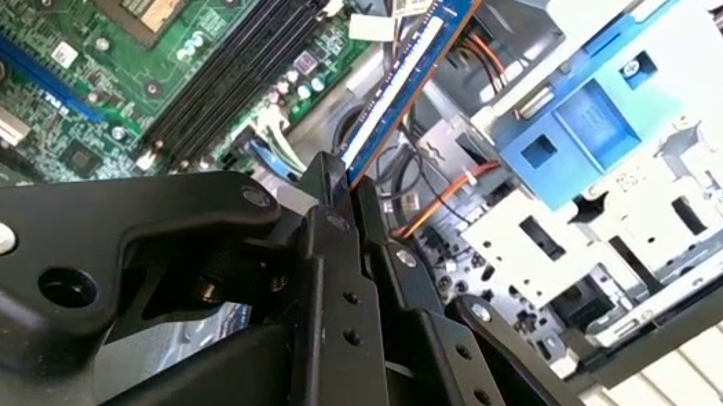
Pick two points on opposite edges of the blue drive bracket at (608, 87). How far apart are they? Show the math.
Real size ≈ 4.5 cm
Edge pixels: (577, 52), (652, 138)
Size in pixels = √((652 - 577)² + (138 - 52)²) = 114 px
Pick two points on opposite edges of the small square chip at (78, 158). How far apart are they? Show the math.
Real size ≈ 2.3 cm
Edge pixels: (66, 148), (95, 171)
Size in pixels = √((95 - 66)² + (171 - 148)²) = 37 px
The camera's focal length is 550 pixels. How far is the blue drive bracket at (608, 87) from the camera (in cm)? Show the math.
Depth = focal length × real size / size in pixels = 550 × 4.5 / 114 = 21.7 cm
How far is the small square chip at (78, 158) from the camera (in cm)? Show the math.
Depth = focal length × real size / size in pixels = 550 × 2.3 / 37 = 34.2 cm
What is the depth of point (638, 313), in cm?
25.2
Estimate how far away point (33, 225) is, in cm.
7.5
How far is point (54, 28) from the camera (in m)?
0.323
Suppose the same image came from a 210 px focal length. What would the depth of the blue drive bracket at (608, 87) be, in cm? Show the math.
Depth = focal length × real size / size in pixels = 210 × 4.5 / 114 = 8.3 cm
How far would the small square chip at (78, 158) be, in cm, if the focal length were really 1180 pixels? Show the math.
Depth = focal length × real size / size in pixels = 1180 × 2.3 / 37 = 73.4 cm
